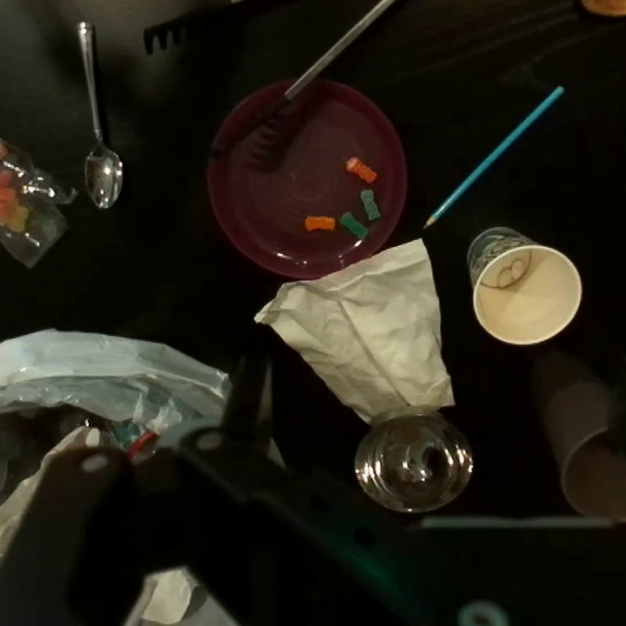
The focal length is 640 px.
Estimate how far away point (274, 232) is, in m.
0.631
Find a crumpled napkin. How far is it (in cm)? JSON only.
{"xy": [368, 331], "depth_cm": 66.0}
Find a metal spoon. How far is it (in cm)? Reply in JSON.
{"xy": [103, 174], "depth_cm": 60.5}
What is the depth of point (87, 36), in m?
0.568
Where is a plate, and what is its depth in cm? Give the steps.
Position in the image: (292, 187)
Endpoints: (237, 248), (394, 130)
Span in the image = √((394 - 237)² + (248 - 130)²) = 196 px
Actual span ≈ 18.6 cm
Depth = focal length · actual span / span in the image = 640 · 18.6 / 196 = 60.7 cm
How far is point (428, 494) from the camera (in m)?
0.681
